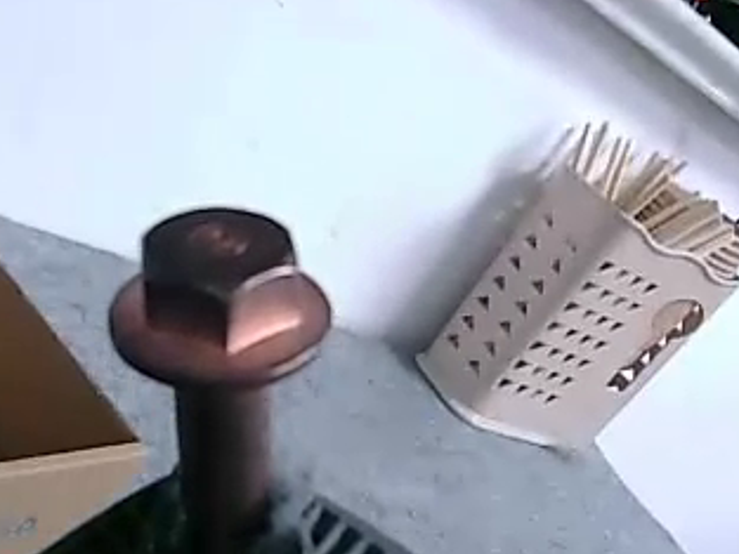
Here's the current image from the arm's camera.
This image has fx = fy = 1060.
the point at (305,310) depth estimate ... 4.3 inches
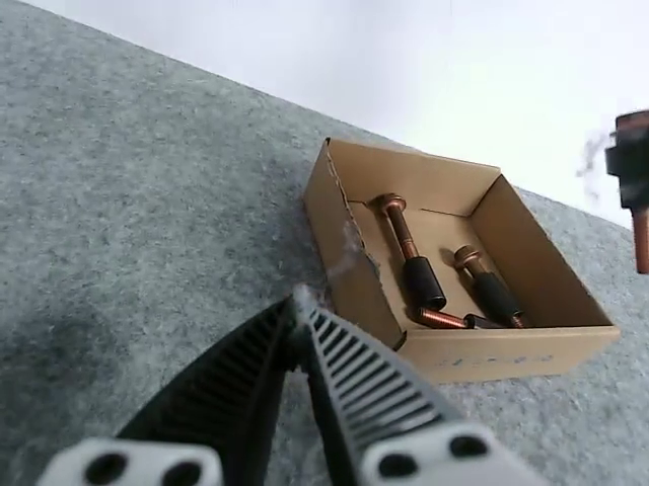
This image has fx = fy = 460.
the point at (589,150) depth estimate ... 17.5 inches
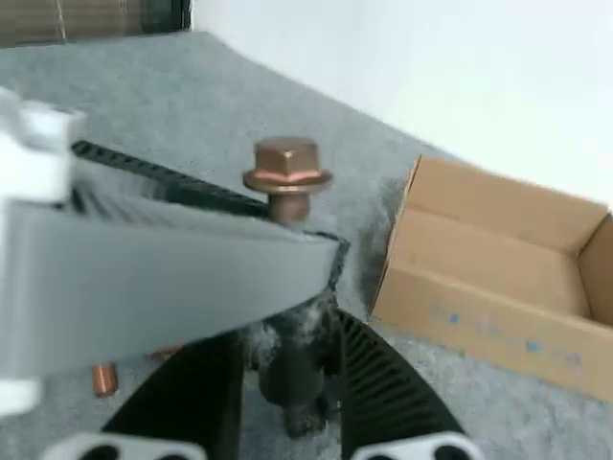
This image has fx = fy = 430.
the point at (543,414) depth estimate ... 9.4 inches
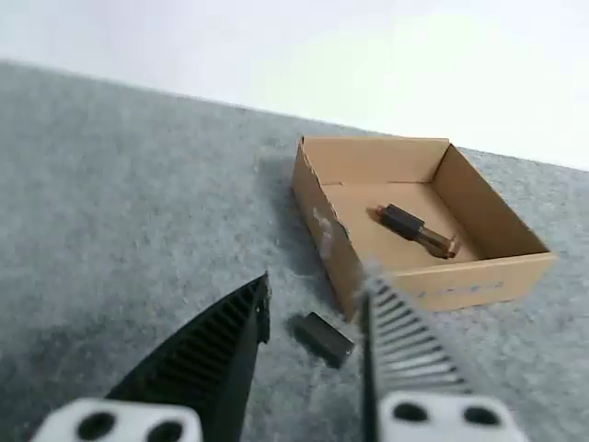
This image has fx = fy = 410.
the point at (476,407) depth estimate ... 2.9 inches
